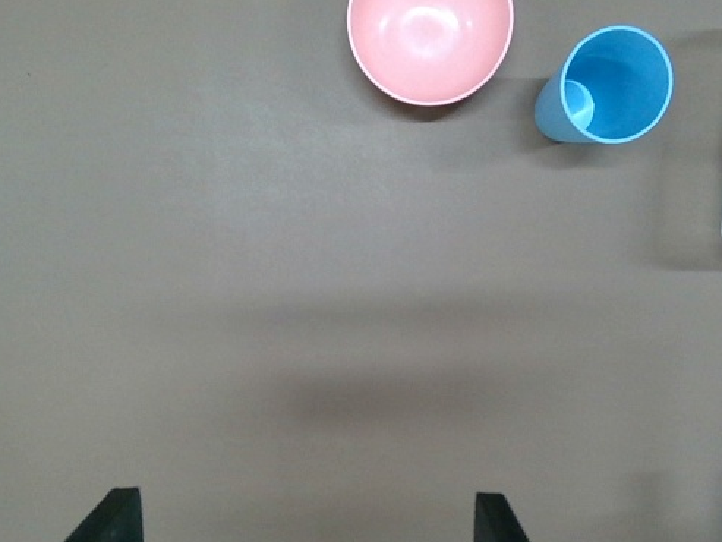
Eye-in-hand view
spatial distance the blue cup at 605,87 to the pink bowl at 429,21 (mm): 162
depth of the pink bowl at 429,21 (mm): 503
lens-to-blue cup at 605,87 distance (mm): 496
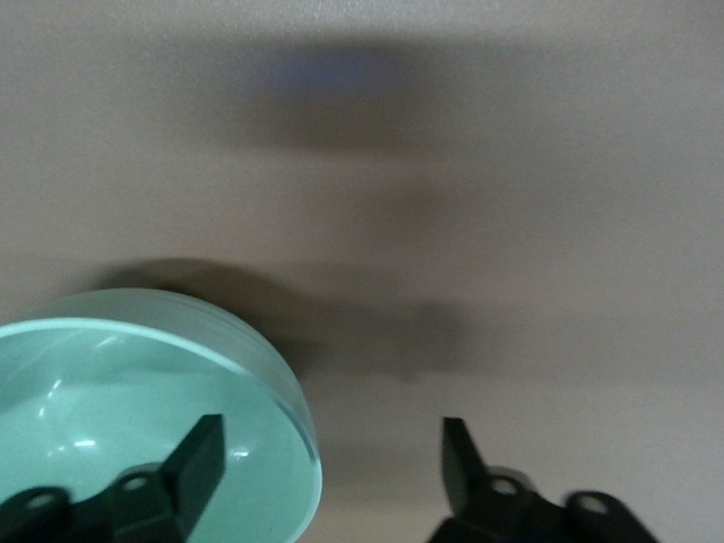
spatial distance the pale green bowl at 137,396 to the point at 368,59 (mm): 168
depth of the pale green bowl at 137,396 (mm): 191
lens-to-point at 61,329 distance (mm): 170
